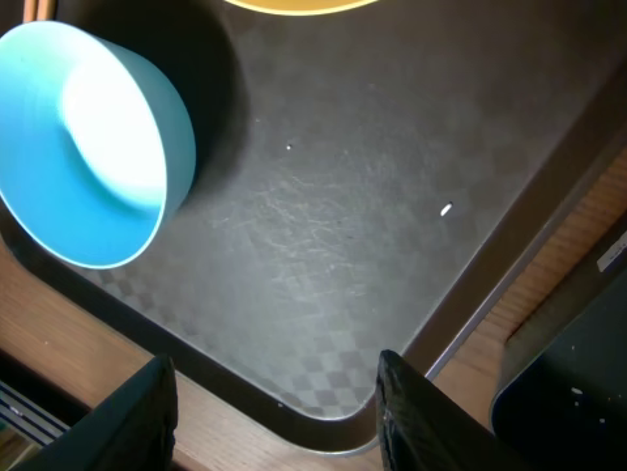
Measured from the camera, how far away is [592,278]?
174mm

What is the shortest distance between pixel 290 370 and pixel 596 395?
6.08 inches

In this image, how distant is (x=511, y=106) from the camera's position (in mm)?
177

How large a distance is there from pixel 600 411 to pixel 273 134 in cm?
20.3

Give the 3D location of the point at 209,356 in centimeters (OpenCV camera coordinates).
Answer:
(-7.0, 8.2, 28.1)

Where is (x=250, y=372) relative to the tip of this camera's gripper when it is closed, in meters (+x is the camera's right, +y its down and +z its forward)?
(-0.031, 0.055, 0.180)

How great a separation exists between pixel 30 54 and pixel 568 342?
287mm

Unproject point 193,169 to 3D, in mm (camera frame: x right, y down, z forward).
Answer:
(-64, -35, 222)

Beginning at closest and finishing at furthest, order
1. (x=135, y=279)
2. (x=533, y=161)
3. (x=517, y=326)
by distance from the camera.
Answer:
1. (x=533, y=161)
2. (x=517, y=326)
3. (x=135, y=279)

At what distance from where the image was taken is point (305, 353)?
0.836 feet

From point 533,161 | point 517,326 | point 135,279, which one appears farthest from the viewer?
point 135,279

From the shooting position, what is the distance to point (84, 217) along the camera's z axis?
0.241 m

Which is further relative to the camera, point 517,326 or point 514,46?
point 517,326

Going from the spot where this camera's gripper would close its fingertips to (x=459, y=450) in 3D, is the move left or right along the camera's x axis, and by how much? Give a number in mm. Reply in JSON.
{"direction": "right", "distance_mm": 30}

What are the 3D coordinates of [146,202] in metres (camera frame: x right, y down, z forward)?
(-0.101, -0.020, 0.246)

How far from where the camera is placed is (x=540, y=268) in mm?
198

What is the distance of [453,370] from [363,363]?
0.047m

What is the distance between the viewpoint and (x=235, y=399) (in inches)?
10.97

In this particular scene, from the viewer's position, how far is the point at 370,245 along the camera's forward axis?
216 mm

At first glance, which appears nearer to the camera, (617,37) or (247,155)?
(617,37)

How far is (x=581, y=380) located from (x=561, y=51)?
14.6 cm

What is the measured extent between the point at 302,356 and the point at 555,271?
0.457 ft

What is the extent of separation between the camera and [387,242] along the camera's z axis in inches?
8.40

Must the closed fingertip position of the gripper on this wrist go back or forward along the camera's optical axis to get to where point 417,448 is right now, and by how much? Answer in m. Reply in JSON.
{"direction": "back", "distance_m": 0.022}

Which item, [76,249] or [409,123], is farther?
[76,249]

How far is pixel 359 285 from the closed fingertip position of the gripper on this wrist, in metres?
0.137

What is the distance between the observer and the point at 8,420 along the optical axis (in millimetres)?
372
